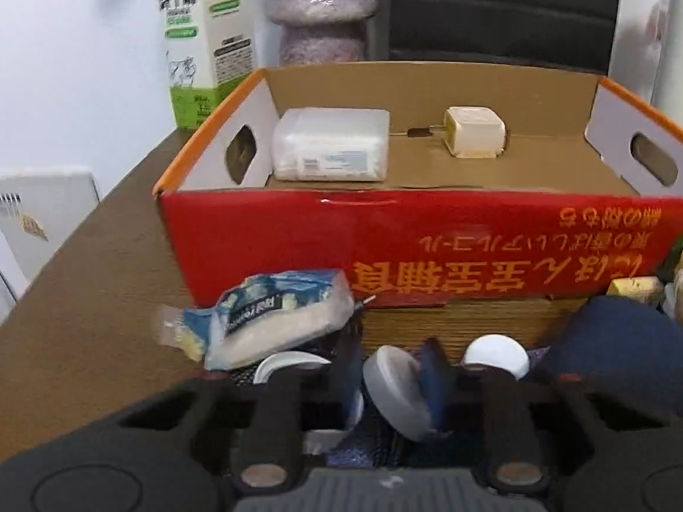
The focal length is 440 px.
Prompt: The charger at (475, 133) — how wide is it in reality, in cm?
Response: 5.2

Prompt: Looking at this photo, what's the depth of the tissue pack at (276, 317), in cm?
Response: 15.9

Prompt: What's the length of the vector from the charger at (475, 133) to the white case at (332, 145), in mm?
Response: 118

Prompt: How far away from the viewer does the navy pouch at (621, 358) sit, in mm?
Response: 143

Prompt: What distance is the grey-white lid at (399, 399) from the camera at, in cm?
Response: 13.8

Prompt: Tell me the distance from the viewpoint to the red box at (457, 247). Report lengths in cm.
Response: 19.1

